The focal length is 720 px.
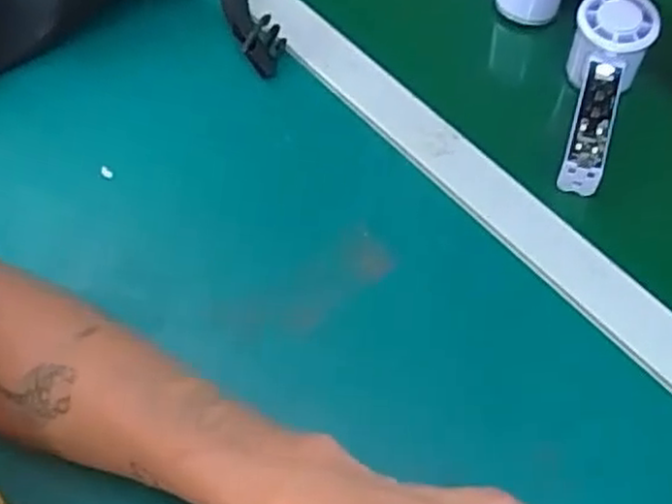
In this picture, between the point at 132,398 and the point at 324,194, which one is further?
the point at 324,194

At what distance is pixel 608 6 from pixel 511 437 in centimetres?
31.8

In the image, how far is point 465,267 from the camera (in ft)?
1.445

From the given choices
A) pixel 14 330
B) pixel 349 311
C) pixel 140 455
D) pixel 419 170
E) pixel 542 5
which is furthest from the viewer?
pixel 542 5

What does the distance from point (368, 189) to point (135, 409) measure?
0.227 metres

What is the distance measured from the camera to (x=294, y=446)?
1.006 feet

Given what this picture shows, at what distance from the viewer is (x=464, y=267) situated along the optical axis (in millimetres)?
441

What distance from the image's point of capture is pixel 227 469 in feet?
0.982

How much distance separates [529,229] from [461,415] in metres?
0.131

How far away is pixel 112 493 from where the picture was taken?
400 millimetres

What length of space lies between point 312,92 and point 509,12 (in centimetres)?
17.9

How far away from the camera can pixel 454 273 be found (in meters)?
0.438

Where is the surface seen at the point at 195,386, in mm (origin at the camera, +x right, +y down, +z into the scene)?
(-64, 62, 337)

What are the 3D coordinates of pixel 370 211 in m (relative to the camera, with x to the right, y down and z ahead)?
(0.024, -0.027, 0.480)

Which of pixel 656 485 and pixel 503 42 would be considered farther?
pixel 503 42

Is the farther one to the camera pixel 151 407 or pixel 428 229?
pixel 428 229

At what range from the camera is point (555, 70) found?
24.61 inches

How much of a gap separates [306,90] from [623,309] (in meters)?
0.285

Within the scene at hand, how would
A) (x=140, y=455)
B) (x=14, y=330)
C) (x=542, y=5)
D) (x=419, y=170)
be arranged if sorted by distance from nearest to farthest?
(x=140, y=455)
(x=14, y=330)
(x=419, y=170)
(x=542, y=5)

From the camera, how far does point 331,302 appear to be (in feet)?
1.455

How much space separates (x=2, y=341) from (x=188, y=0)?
346 millimetres

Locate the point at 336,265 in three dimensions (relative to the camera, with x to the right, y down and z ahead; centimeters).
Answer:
(0.1, 0.8, 46.0)

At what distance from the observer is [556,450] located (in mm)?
410
